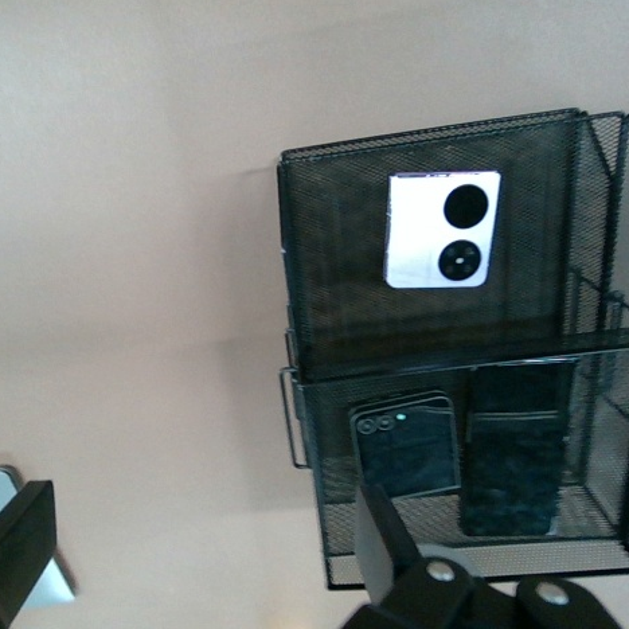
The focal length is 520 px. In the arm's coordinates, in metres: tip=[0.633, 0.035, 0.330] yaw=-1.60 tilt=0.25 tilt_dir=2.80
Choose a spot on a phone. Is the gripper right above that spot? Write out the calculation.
Phone: at (518, 417)
Where the gripper would land: (257, 247)
Offset right in the picture ≈ 0.190 m
Offset up in the picture ≈ -0.088 m
Picture right, in the arm's axes = (cos(yaw), sin(yaw)) = (cos(-1.60), sin(-1.60)) = (-0.029, -1.000)
Picture up, in the arm's axes = (-sin(yaw), cos(yaw)) = (1.000, -0.029)
Move = offset right × picture right + offset up × picture up = 0.190 × (-0.029, -1.000) + (-0.088) × (1.000, -0.029) = (-0.094, -0.187) m
Target = tip + move = (0.633, 0.035) + (-0.094, -0.187) = (0.539, -0.152) m
Length of the move = √((-0.094)² + (-0.187)²) = 0.209 m
Lined up (within 0.02 m)? 0.209 ≥ 0.02, so no
